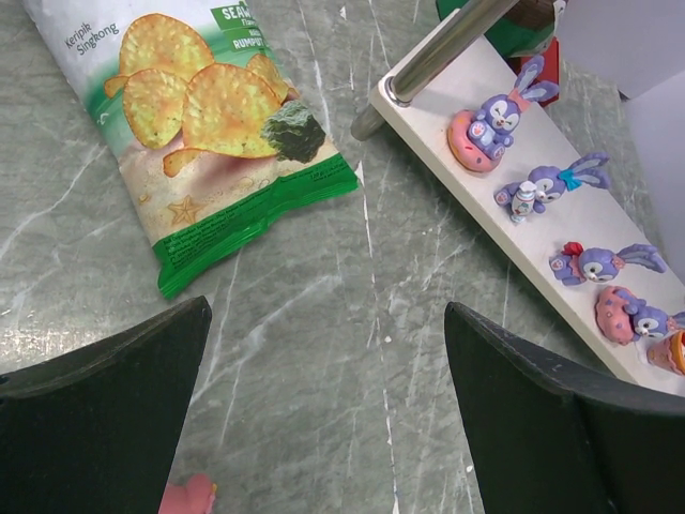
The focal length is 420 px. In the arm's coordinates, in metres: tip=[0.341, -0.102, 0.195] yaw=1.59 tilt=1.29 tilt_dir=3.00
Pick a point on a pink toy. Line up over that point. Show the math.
Pink toy: pixel (191, 498)
Where the gripper would land: (207, 363)
Error right in the image ≈ -0.010 m
Error up in the image ≈ -0.080 m
Image right, in the arm's axes = (cos(yaw), sin(yaw)) = (cos(1.59), sin(1.59)) = (-0.019, 1.000)
Image up, in the arm's axes = (-sin(yaw), cos(yaw)) = (-1.000, -0.019)
Move = error right * image right + error up * image up = -0.010 * (-0.019, 1.000) + (-0.080) * (-1.000, -0.019) = (0.080, -0.008) m
New position = tip + move = (0.341, -0.102) + (0.080, -0.008) = (0.421, -0.110) m
Distance to move = sqrt(0.080^2 + (-0.008)^2) = 0.080 m
Lined up before moving (within 0.02 m)? 0.080 >= 0.02, so no
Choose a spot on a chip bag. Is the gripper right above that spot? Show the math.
Chip bag: pixel (215, 139)
Where the gripper would land: (207, 363)
Error right in the image ≈ -0.030 m
Error up in the image ≈ 0.129 m
Image right, in the arm's axes = (cos(yaw), sin(yaw)) = (cos(1.59), sin(1.59)) = (-0.019, 1.000)
Image up, in the arm's axes = (-sin(yaw), cos(yaw)) = (-1.000, -0.019)
Move = error right * image right + error up * image up = -0.030 * (-0.019, 1.000) + 0.129 * (-1.000, -0.019) = (-0.128, -0.032) m
New position = tip + move = (0.341, -0.102) + (-0.128, -0.032) = (0.213, -0.134) m
Distance to move = sqrt((-0.128)^2 + (-0.032)^2) = 0.132 m
Lined up (within 0.02 m)? 0.132 >= 0.02, so no
